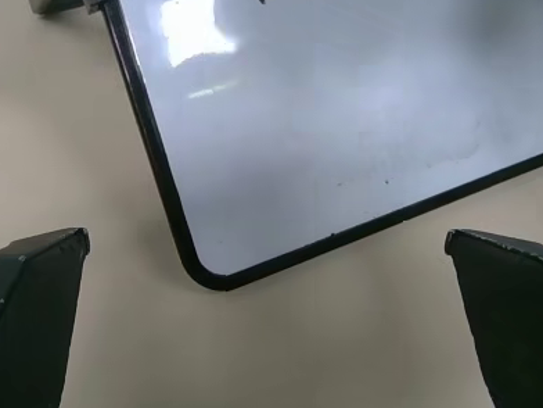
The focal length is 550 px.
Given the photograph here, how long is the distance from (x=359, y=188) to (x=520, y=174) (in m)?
0.06

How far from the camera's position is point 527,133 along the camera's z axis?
0.20 m

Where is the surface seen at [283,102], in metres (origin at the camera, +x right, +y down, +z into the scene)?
(0.003, -0.030, 0.164)

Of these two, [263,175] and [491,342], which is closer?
[491,342]

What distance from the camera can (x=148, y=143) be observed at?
15.1 centimetres

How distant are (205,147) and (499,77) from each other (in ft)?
0.35

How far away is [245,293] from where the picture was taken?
6.60 inches

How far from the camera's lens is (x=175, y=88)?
0.500 ft

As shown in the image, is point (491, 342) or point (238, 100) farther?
point (238, 100)

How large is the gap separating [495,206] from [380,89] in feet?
0.20

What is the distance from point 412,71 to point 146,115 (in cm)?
8.7

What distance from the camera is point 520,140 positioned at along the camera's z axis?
195 millimetres

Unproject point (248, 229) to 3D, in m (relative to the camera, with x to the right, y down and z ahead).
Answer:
(-0.007, 0.007, 0.160)

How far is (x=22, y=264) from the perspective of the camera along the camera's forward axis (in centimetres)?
7.2

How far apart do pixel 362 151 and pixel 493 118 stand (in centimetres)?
5.2

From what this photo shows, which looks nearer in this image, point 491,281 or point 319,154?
point 491,281

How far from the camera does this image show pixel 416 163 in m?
0.18

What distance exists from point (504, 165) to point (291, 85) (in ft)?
0.27

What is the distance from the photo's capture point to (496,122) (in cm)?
19.1

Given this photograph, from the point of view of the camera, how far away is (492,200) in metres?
0.20

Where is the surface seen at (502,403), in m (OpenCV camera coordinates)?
(0.037, 0.032, 0.090)
